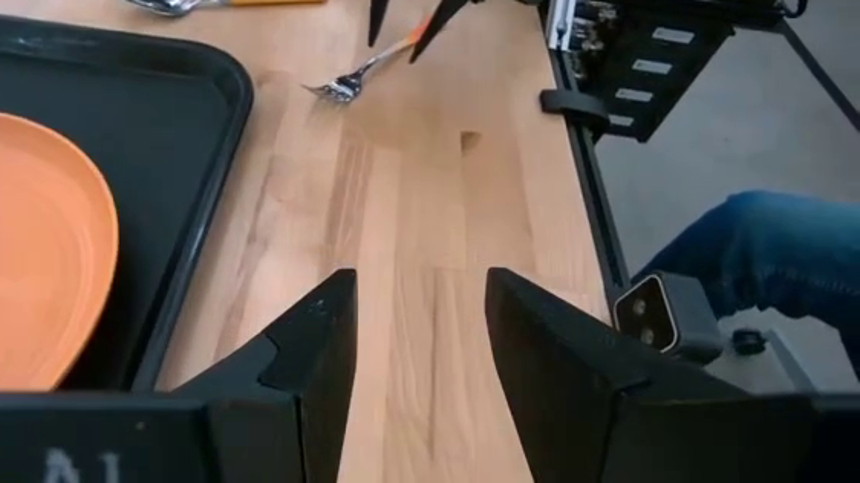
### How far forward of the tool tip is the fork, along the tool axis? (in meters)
0.315

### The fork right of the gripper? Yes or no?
no

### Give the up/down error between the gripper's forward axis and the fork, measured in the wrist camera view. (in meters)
up by 0.013

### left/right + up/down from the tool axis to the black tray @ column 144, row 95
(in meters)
left by 0.186, up by 0.011

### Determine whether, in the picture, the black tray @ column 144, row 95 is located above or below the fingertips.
above

